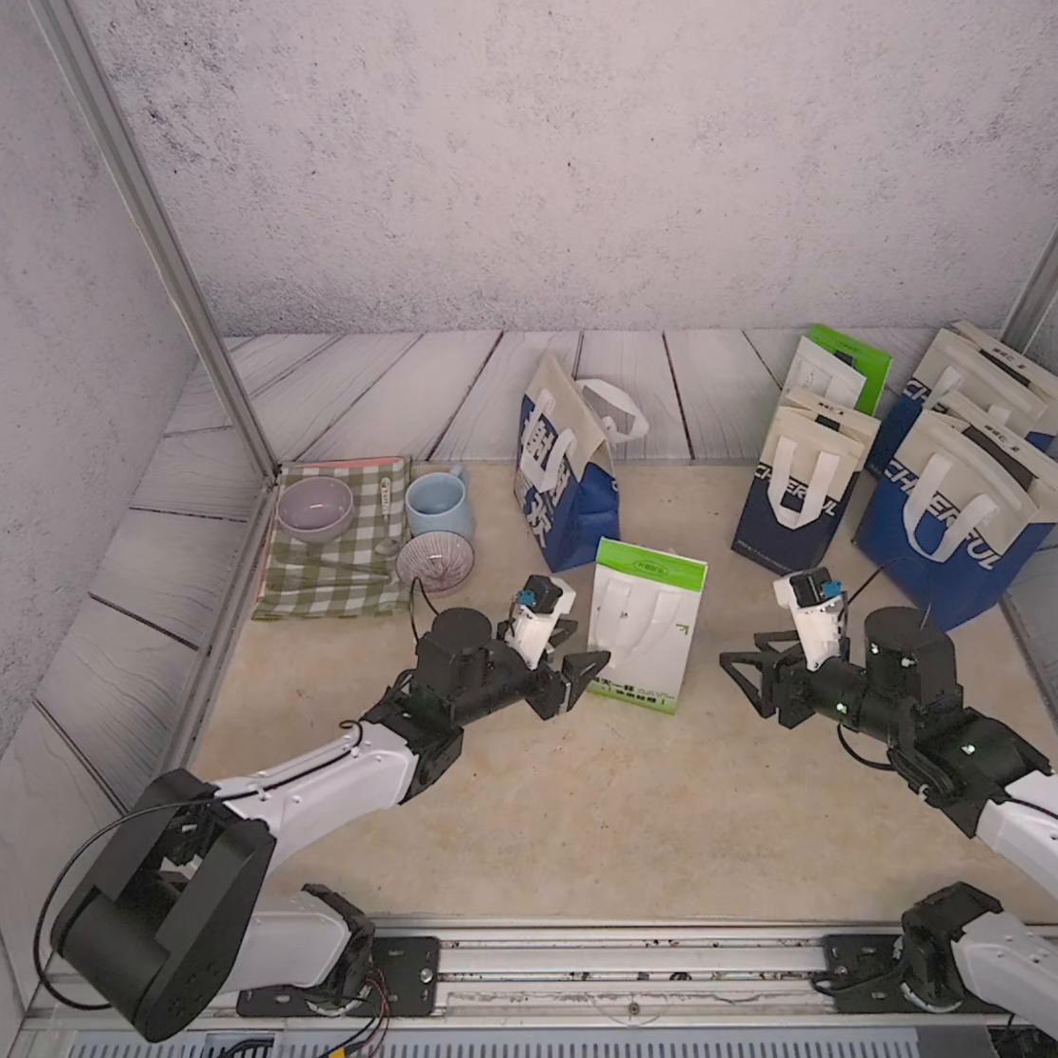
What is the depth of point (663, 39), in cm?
79.9
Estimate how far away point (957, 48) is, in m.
0.803
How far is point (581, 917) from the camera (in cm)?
79.3
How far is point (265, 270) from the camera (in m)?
1.002
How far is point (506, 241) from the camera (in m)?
0.974
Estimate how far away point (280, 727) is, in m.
0.936
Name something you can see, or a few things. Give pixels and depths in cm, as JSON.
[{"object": "back right blue bag", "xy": [948, 523], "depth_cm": 94.6}, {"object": "blue beige takeout bag", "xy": [964, 360], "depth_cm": 101.1}, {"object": "navy beige bag", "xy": [817, 441], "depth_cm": 91.1}, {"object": "aluminium base rail", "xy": [738, 975], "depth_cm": 75.8}, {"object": "blue mug", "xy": [436, 500], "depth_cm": 112.4}, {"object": "green checkered cloth", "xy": [354, 574], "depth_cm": 108.7}]
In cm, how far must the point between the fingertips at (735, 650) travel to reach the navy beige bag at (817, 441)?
30.6
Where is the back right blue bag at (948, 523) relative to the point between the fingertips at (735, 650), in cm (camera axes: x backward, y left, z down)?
-16.9, -32.0, -13.6
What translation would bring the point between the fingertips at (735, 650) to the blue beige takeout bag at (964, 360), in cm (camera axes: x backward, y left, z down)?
-23.4, -37.5, -36.5
